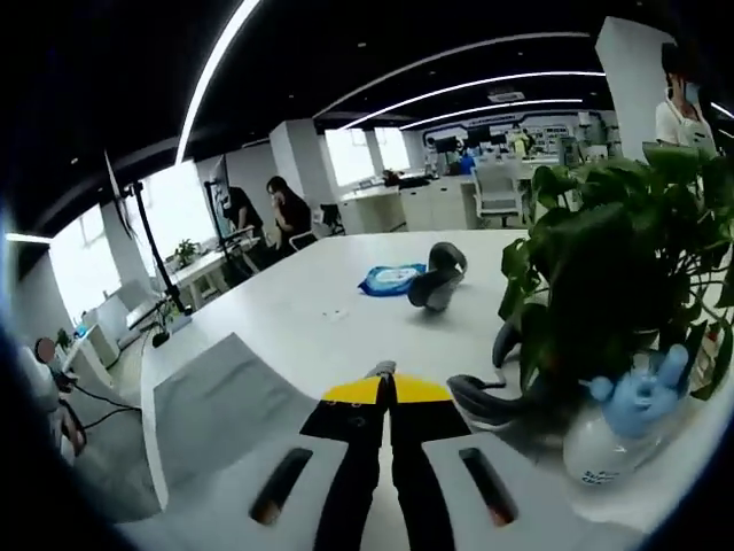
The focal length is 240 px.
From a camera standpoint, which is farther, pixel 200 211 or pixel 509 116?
pixel 509 116

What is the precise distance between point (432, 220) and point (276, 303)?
2.375m

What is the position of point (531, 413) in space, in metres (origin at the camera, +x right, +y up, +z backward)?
(0.188, -0.182, -0.217)

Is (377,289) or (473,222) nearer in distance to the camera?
(377,289)

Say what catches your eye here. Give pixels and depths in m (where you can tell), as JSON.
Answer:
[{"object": "towel", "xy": [218, 408], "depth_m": 0.334}, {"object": "white spray bottle", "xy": [613, 429]}, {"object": "leafy green plant", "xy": [603, 276]}, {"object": "white table", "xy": [310, 316], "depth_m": 0.601}, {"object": "blue packet", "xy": [391, 280], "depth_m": 0.619}]

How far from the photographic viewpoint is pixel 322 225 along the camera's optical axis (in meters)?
3.829

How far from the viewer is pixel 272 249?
243.8 cm

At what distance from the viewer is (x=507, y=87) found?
4.243 m

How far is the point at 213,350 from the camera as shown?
53.2 centimetres

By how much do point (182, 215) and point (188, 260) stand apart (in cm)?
166.0

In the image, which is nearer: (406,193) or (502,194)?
(502,194)

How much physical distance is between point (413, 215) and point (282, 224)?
5.036 ft

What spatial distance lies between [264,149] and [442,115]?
15.893ft

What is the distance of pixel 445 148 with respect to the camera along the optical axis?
533.4cm

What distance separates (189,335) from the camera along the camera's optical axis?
644 millimetres

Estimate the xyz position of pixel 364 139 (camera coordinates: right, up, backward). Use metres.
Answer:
(-0.439, 3.500, -6.009)

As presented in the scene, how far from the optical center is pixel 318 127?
16.403 ft

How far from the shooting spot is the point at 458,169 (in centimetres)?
321.7
